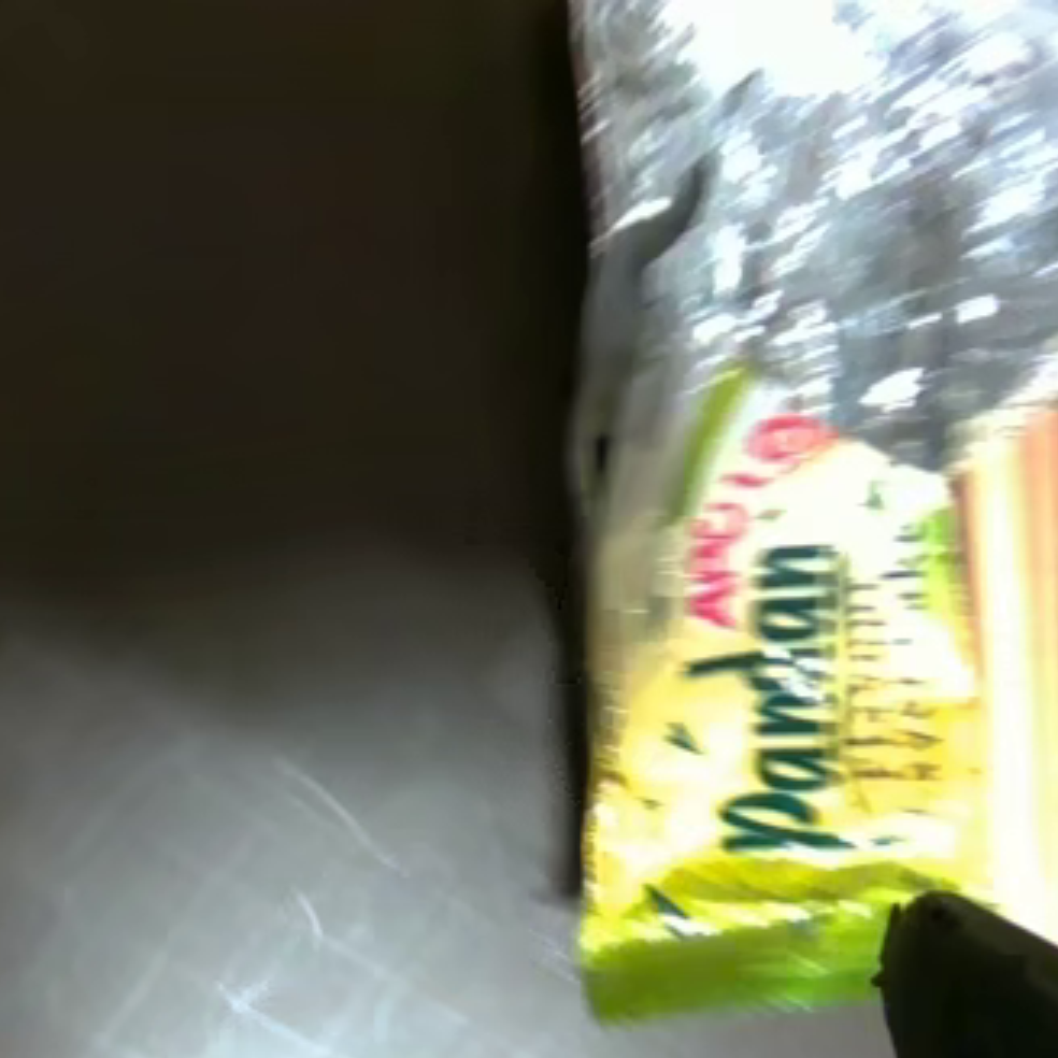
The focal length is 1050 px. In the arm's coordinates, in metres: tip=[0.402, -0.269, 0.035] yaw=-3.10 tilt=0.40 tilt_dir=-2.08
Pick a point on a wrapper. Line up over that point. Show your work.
Wrapper: pixel (801, 162)
Spot straight below the gripper: (302, 798)
Offset right in the image ≈ 0.053 m
Offset up in the image ≈ 0.079 m
Image right, in the arm's axes = (cos(yaw), sin(yaw)) = (cos(-3.10), sin(-3.10)) = (-0.999, -0.042)
Image up, in the arm's axes = (-sin(yaw), cos(yaw)) = (0.042, -0.999)
Move = offset right × image right + offset up × image up = 0.053 × (-0.999, -0.042) + 0.079 × (0.042, -0.999) = (-0.050, -0.081) m
Goal = tip + move = (0.402, -0.269) + (-0.050, -0.081) = (0.352, -0.350) m
Distance to move = √((-0.050)² + (-0.081)²) = 0.095 m
Lined up before the move (within 0.02 m)? 0.095 ≥ 0.02, so no
